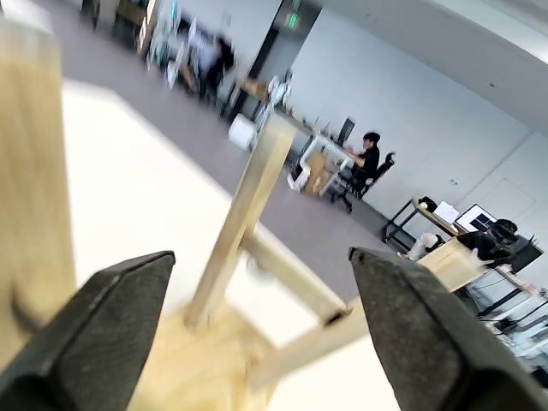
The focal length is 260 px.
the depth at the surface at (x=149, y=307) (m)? 0.082m
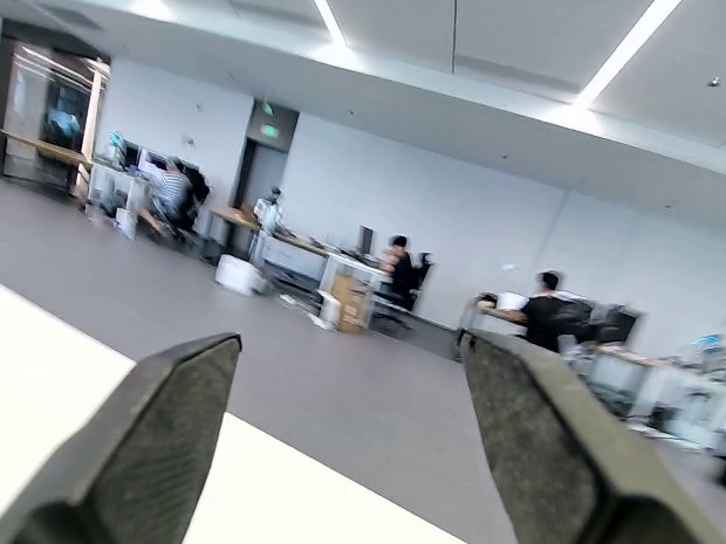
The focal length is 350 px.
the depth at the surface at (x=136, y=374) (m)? 0.067m
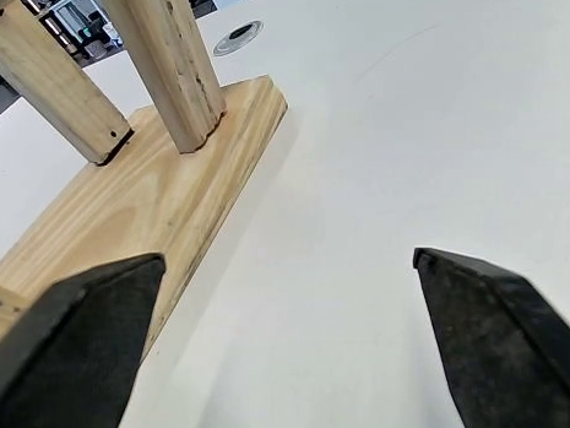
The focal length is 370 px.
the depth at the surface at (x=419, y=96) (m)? 0.202m
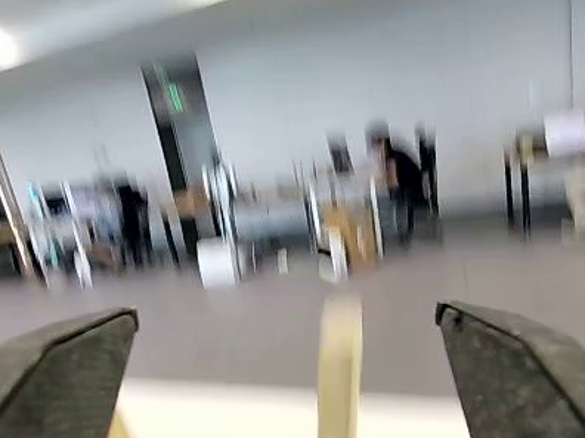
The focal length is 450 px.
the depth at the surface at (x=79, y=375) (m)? 0.075m
